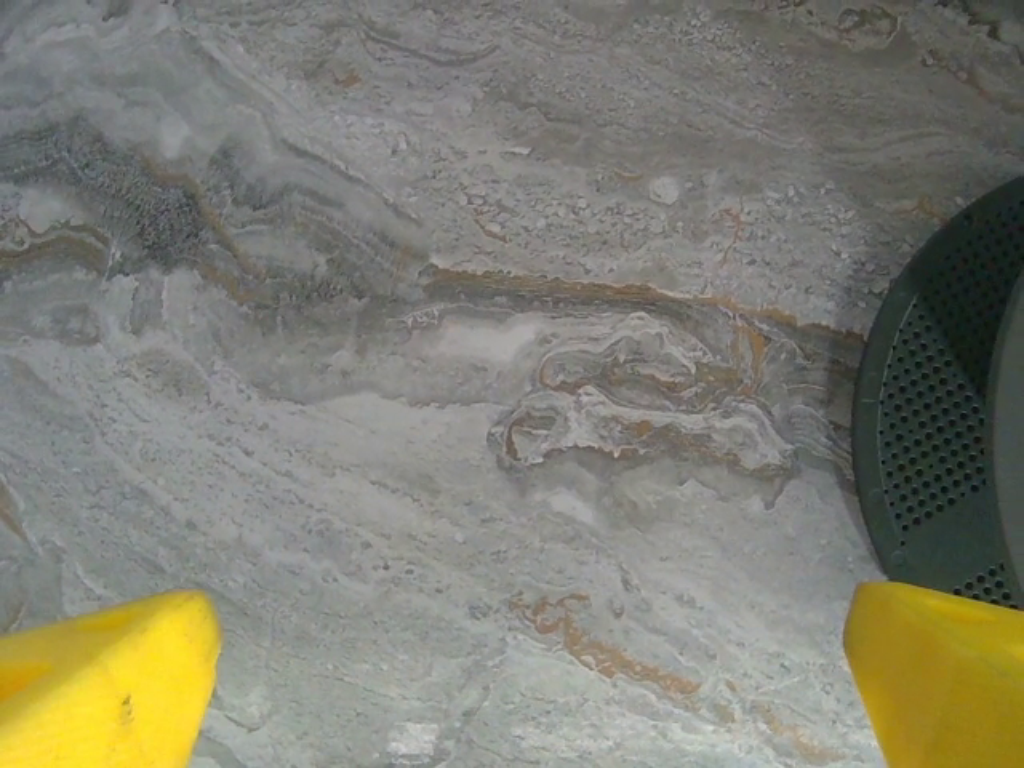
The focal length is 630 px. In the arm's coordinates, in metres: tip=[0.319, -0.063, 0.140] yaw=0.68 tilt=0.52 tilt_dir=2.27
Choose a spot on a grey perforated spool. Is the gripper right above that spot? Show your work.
Grey perforated spool: at (922, 452)
Where the gripper would land: (531, 514)
Offset right in the picture ≈ 0.134 m
Offset up in the picture ≈ 0.021 m
Picture right, in the arm's axes = (cos(yaw), sin(yaw)) = (cos(0.68), sin(0.68)) = (0.778, 0.629)
Picture up, in the arm's axes = (-sin(yaw), cos(yaw)) = (-0.629, 0.778)
Move = offset right * picture right + offset up * picture up = 0.134 * (0.778, 0.629) + 0.021 * (-0.629, 0.778) = (0.091, 0.101) m
New position = tip + move = (0.319, -0.063) + (0.091, 0.101) = (0.410, 0.038) m
Distance to move = sqrt(0.091^2 + 0.101^2) = 0.136 m
Lined up (within 0.02 m)? 0.136 >= 0.02, so no
